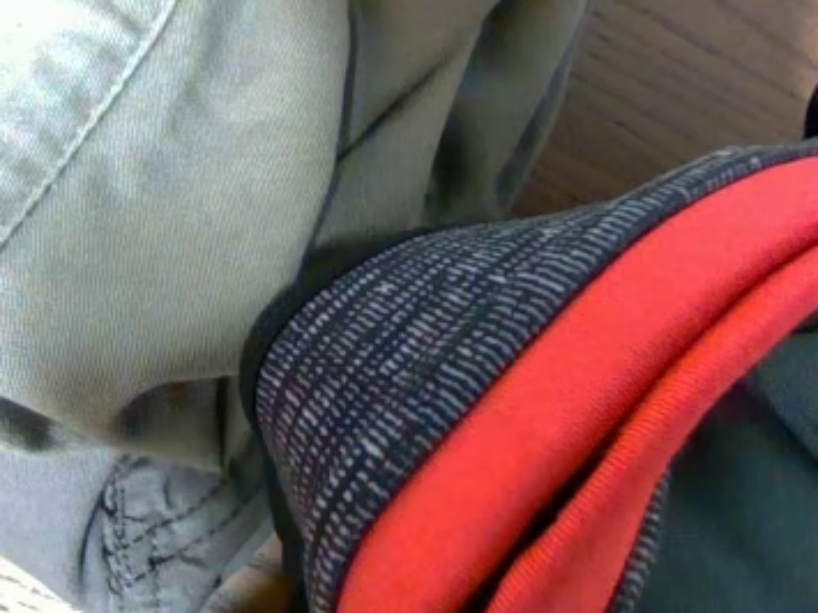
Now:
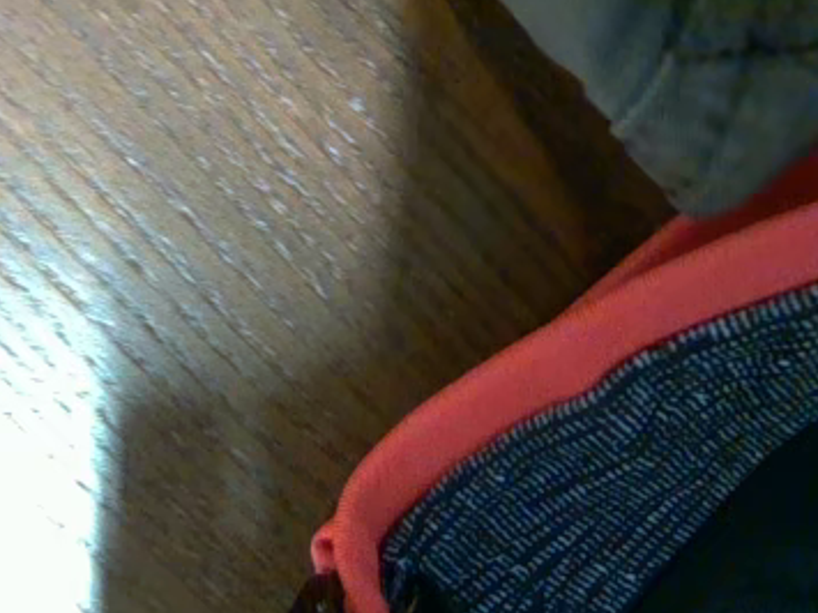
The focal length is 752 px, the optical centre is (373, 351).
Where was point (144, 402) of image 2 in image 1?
out of view
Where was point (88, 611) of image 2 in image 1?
out of view
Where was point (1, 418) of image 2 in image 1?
out of view
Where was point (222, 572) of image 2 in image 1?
out of view
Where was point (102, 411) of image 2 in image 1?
out of view
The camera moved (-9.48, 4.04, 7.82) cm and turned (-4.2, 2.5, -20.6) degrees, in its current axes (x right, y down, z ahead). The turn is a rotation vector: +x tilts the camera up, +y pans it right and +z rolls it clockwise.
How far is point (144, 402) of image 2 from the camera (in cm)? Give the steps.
In image 1: out of view, so can't triangulate
Depth ≈ 9.3 cm
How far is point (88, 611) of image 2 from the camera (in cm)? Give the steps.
In image 1: out of view, so can't triangulate
Depth ≈ 9.5 cm
